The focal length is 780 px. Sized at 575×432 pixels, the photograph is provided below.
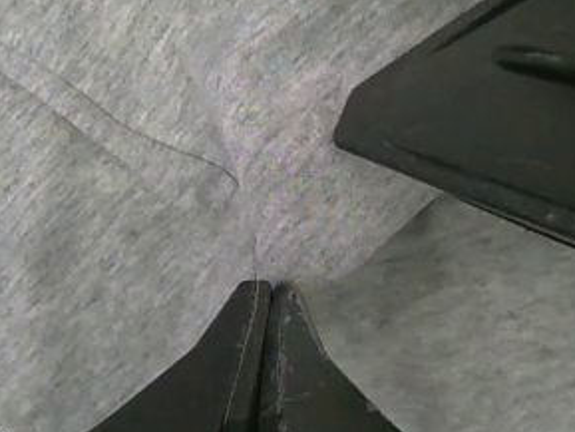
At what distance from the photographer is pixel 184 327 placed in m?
0.191

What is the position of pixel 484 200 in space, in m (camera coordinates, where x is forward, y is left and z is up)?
(0.116, -0.030, 0.002)

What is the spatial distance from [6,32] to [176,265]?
6.7 cm

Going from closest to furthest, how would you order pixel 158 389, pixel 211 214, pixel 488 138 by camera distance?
pixel 158 389
pixel 488 138
pixel 211 214

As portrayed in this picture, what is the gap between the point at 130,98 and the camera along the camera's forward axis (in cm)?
18.1

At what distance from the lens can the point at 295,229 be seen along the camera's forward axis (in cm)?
16.1

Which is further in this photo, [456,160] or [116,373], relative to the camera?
[116,373]

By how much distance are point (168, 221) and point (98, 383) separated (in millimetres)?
44

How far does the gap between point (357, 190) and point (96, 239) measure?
67 millimetres

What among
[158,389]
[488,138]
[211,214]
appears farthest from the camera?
[211,214]

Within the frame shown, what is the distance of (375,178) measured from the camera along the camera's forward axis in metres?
0.161

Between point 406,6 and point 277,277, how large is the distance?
0.063m

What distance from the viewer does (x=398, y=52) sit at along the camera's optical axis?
6.35 inches

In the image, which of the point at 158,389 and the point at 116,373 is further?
the point at 116,373

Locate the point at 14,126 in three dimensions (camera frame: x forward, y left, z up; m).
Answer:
(0.184, 0.064, 0.021)

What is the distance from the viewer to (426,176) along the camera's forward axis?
0.418ft

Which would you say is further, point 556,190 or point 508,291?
point 508,291

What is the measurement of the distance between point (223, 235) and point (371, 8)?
0.064m

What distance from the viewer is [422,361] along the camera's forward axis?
191mm

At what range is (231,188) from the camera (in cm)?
18.4

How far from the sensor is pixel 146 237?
18.8 centimetres

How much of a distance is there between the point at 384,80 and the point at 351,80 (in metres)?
0.019

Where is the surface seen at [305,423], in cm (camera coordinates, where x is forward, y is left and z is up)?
(8.5, -0.2, -2.2)
